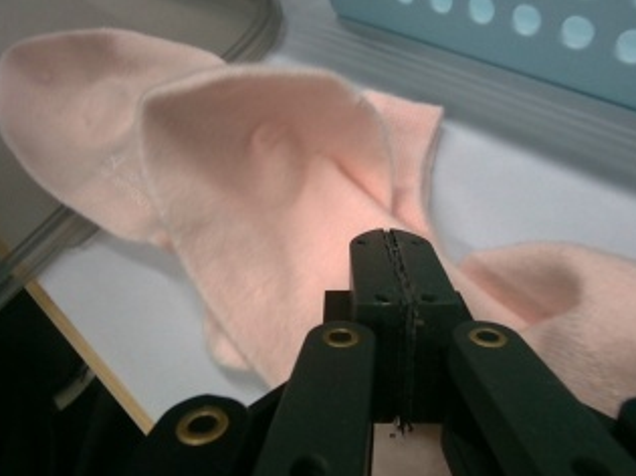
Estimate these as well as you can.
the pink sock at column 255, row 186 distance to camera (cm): 11
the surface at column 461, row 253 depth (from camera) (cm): 12
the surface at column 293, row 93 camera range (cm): 10
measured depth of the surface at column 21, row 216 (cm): 18
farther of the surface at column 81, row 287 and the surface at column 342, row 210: surface at column 81, row 287
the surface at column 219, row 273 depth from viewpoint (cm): 11
